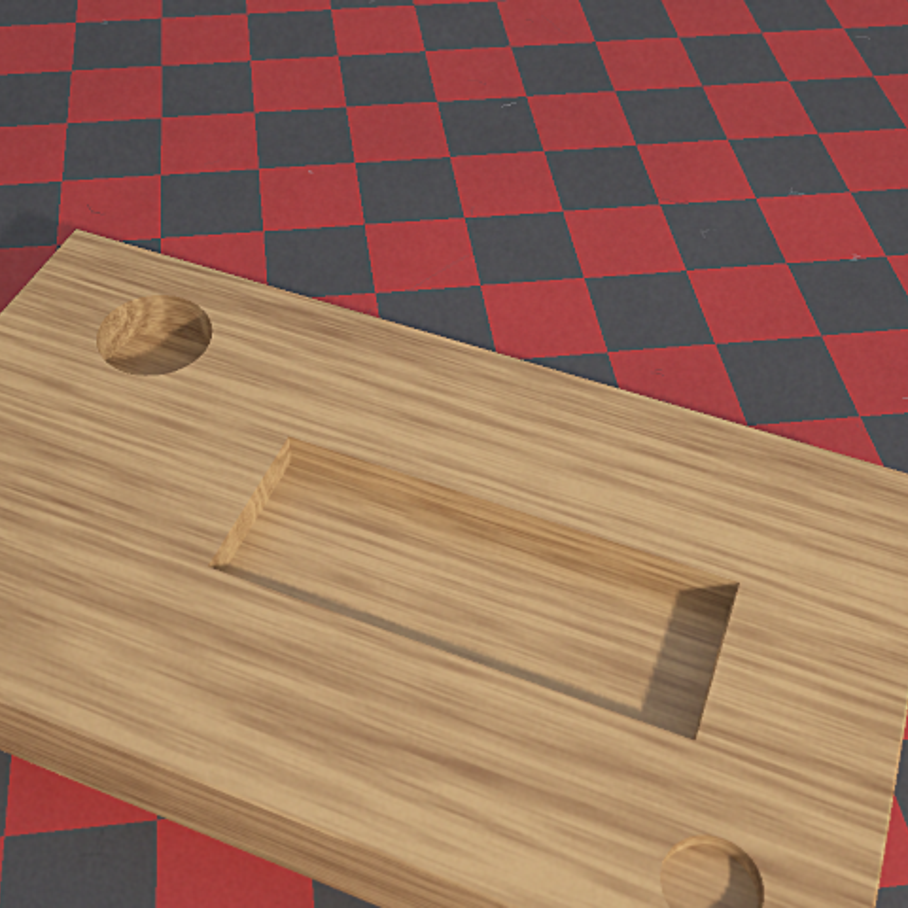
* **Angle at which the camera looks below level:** 50°
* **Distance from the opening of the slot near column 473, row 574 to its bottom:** 0.8 centimeters
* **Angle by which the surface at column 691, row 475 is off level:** 0°
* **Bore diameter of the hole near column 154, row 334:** 2.6 centimeters
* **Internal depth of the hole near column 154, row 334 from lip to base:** 1.2 centimeters
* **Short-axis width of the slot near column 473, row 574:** 3.6 centimeters
